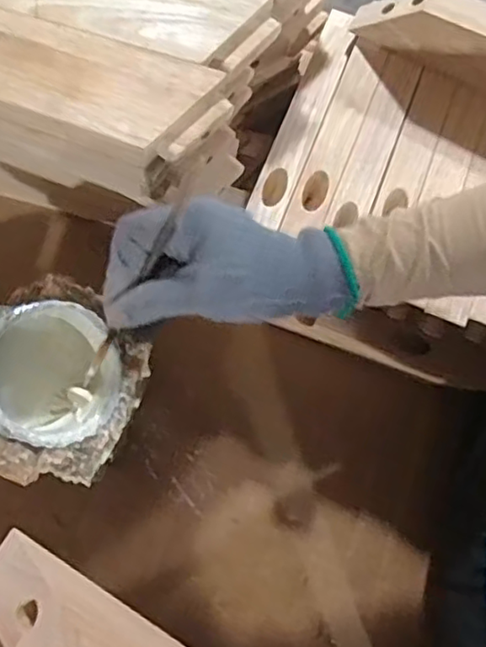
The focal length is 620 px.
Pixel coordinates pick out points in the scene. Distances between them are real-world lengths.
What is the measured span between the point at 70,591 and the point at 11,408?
0.159m

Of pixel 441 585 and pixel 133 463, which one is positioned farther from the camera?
pixel 133 463

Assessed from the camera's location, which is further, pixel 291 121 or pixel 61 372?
pixel 291 121

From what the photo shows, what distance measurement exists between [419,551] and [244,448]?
0.161 m

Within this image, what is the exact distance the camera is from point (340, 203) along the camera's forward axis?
18.49 inches

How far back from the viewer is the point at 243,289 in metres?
0.323

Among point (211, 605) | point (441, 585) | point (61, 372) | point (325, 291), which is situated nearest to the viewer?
point (325, 291)

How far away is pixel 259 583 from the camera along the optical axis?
1.741ft

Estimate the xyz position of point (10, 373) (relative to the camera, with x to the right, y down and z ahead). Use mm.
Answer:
(-149, 32, 392)

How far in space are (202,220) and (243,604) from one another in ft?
1.122

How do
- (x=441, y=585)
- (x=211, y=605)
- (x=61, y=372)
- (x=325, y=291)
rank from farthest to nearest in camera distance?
(x=211, y=605)
(x=441, y=585)
(x=61, y=372)
(x=325, y=291)

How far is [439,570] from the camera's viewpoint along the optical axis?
45.7cm

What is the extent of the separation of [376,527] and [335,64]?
38.6 cm

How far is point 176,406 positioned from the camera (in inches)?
21.28

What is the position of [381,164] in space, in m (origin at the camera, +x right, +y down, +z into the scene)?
(0.106, -0.124, 0.477)

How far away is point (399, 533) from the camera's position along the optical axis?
1.802ft

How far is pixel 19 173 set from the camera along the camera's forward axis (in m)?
0.478

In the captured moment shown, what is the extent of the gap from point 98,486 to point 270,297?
29.3 centimetres

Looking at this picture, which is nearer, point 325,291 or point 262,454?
point 325,291

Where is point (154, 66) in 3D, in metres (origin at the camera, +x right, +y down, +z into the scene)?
(-0.053, -0.156, 0.356)

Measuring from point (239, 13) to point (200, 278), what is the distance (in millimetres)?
177

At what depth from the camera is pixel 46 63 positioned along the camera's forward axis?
0.349m

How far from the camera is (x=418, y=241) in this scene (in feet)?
1.107
